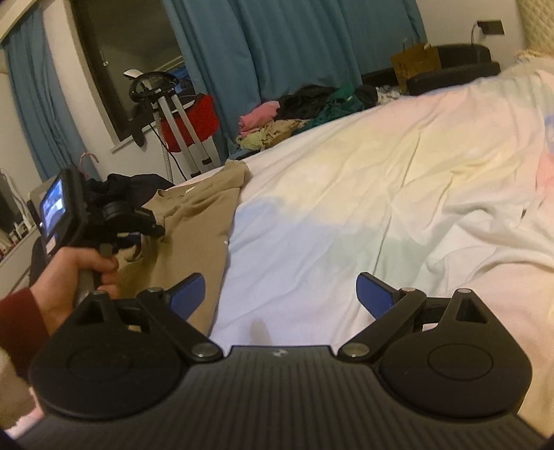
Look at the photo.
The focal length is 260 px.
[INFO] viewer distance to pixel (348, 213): 28.4 centimeters
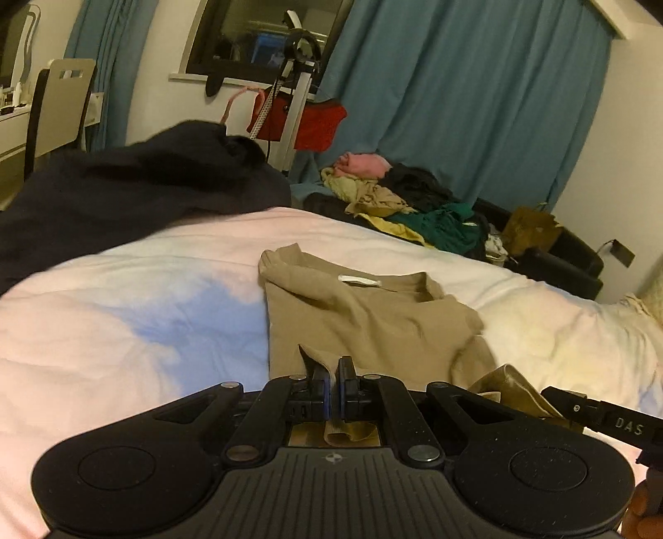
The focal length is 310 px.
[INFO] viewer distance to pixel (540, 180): 152.0 centimeters
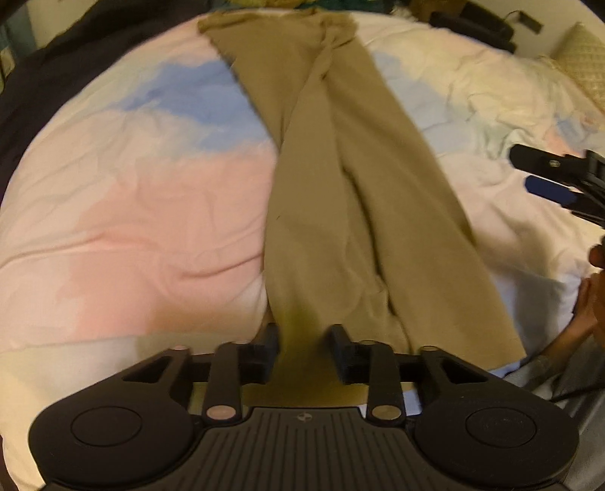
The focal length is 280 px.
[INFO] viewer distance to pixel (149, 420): 5.2 centimeters
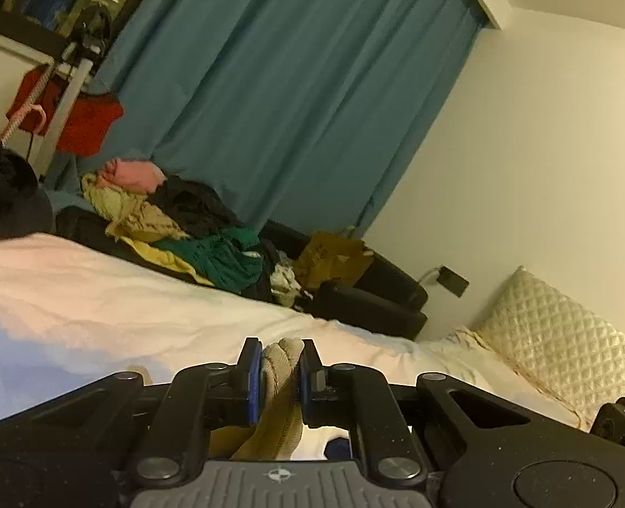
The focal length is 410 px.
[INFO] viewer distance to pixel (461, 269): 191.5 centimeters
